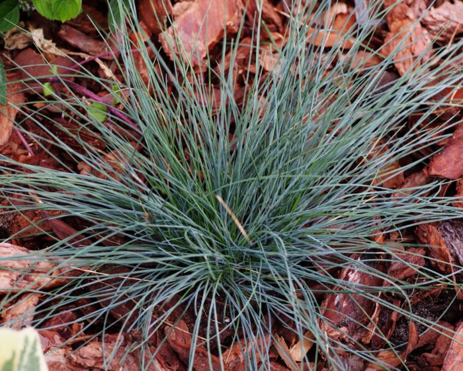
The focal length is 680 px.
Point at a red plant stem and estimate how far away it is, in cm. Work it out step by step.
Location: (89, 95)
Opposite edges: (40, 79), (138, 126)
Apparent span = √((138 - 40)² + (126 - 79)²) = 109 px
Physical span ≈ 8.5 cm
Depth = focal length × physical span / apparent span = 680 × 8.5 / 109 = 53.0 cm
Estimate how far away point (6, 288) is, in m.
0.466
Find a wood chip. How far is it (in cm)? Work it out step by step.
Location: (350, 305)
Opposite edges: (335, 339), (370, 262)
Apparent span = √((370 - 335)² + (339 - 262)²) = 85 px
Physical span ≈ 6.0 cm
Depth = focal length × physical span / apparent span = 680 × 6.0 / 85 = 48.0 cm
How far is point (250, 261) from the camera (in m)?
0.463
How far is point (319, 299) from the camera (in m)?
0.492
